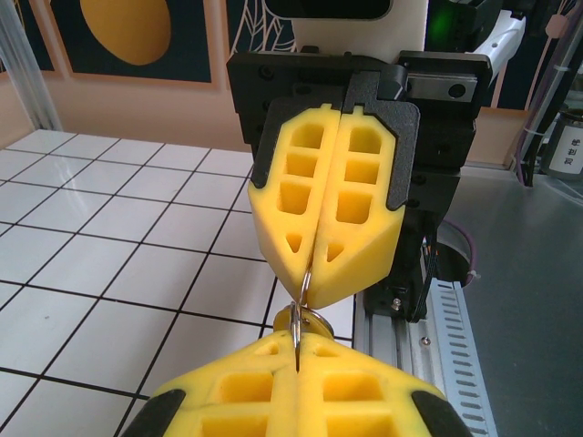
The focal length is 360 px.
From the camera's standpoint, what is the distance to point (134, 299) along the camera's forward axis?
42.5cm

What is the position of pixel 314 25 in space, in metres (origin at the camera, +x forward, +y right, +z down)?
(0.141, 0.010, -0.076)

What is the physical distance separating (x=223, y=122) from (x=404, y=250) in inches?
19.58

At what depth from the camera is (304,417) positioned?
58 millimetres

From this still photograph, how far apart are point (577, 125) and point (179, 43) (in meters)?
0.730

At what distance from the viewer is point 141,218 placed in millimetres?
545

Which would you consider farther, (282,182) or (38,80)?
(38,80)

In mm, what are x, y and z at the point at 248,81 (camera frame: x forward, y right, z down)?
(146, -17, -57)

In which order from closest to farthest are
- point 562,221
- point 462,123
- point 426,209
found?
point 462,123 < point 426,209 < point 562,221

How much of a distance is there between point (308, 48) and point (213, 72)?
2.030 feet

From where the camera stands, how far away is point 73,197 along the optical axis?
58.5 centimetres

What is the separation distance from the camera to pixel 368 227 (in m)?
0.109

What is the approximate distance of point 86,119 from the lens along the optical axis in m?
0.812

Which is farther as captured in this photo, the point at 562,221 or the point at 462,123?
the point at 562,221

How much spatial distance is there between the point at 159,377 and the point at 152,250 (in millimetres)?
190

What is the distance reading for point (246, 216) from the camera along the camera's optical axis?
55.8 centimetres

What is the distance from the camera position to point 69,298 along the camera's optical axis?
42.3 cm

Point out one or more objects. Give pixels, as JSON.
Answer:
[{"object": "keyring", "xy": [303, 291]}]
